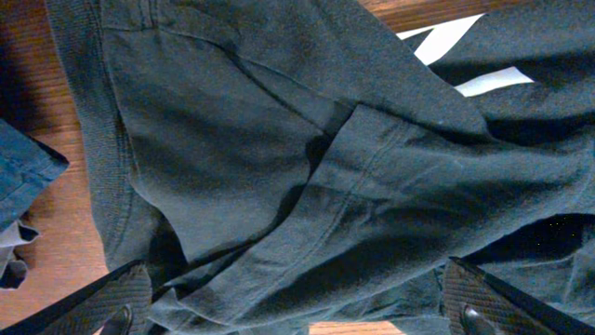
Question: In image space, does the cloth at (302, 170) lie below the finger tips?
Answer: no

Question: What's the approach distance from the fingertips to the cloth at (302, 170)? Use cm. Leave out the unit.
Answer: 5.8

